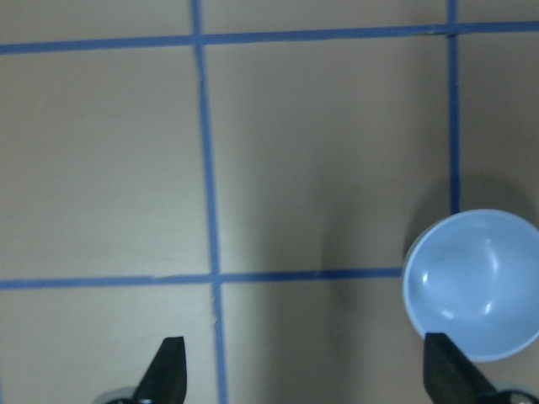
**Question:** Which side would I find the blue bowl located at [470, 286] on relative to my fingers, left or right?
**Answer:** right

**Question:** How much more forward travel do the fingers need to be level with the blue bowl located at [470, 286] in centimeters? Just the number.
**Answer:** 22.3

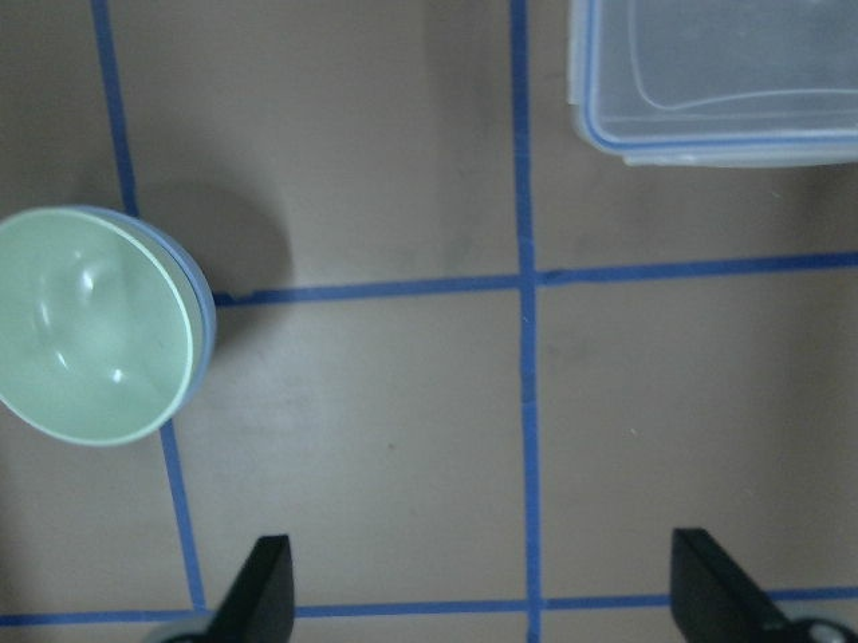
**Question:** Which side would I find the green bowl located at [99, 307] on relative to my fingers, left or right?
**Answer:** left

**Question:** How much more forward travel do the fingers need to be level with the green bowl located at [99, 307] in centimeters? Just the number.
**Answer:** 24.4

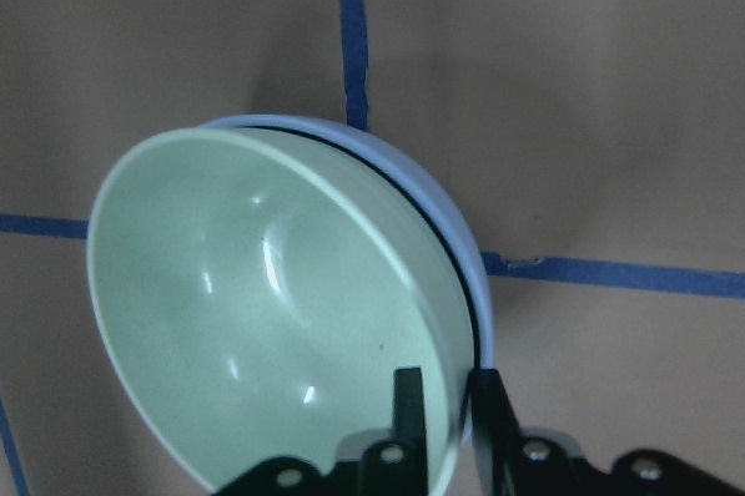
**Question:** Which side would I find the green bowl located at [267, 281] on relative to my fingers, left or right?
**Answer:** left

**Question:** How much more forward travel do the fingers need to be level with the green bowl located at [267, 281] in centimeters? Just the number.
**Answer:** 7.2

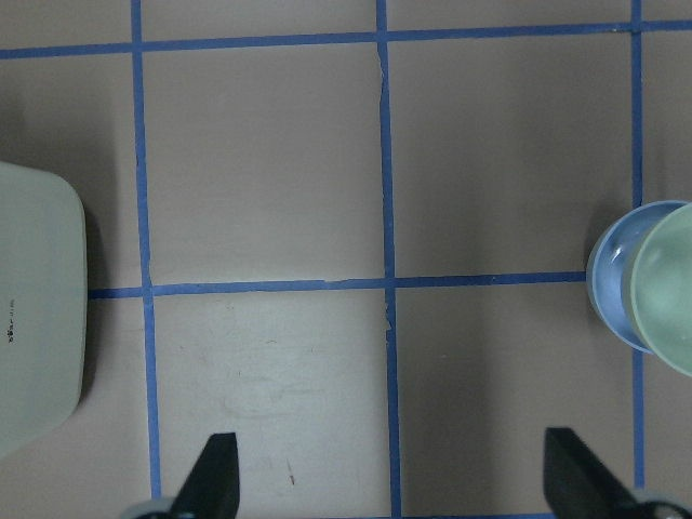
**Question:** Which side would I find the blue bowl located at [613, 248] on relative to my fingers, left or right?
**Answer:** right

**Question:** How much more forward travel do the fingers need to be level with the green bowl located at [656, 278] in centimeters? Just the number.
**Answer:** 31.6

